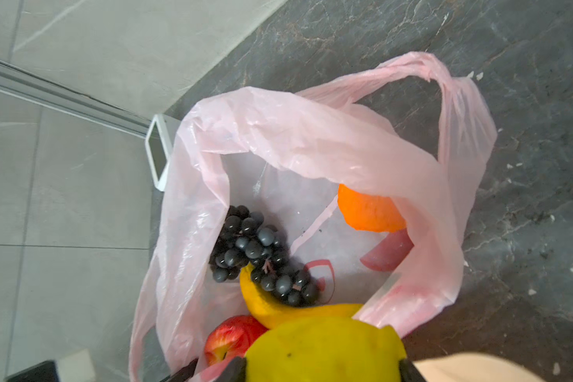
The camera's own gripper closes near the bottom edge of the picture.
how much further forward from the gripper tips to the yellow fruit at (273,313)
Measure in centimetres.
Roughly 14.9 cm

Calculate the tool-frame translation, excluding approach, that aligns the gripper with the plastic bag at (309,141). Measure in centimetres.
Left: 0.7 cm and up: 5.3 cm

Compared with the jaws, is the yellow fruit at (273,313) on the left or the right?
Left

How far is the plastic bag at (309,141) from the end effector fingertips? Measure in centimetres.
Roughly 12.7 cm

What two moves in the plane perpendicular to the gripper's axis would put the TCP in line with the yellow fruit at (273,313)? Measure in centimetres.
Left: 5.1 cm and down: 12.4 cm

